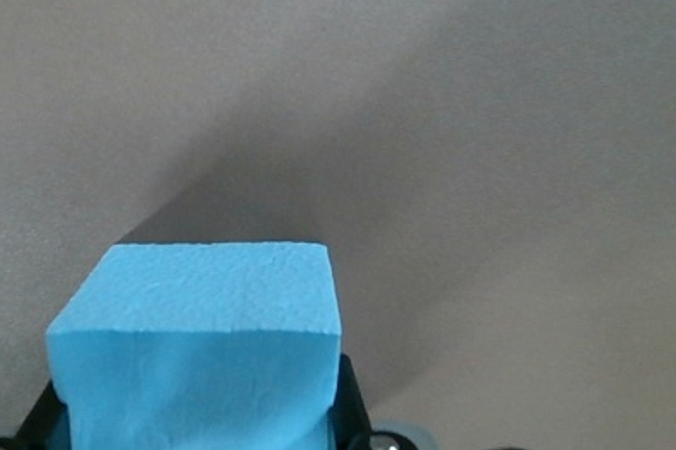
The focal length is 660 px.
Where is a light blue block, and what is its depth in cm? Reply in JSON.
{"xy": [194, 355], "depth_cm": 12.8}
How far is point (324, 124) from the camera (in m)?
0.181
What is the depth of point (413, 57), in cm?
17.7
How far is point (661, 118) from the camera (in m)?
0.177
